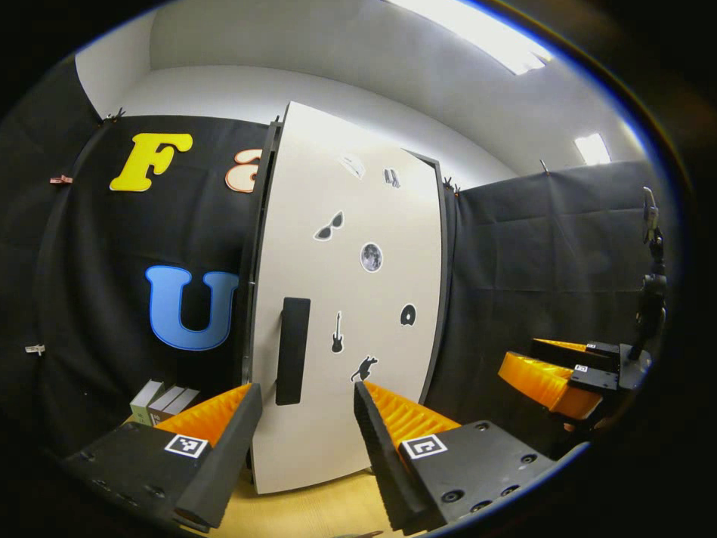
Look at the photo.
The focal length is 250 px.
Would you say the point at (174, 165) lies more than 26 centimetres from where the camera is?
Yep
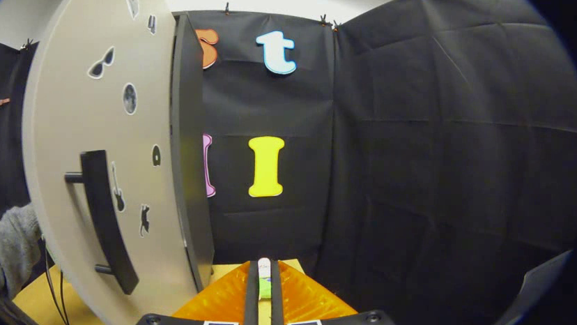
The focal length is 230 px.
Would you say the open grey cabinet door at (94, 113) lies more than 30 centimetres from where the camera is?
Nope
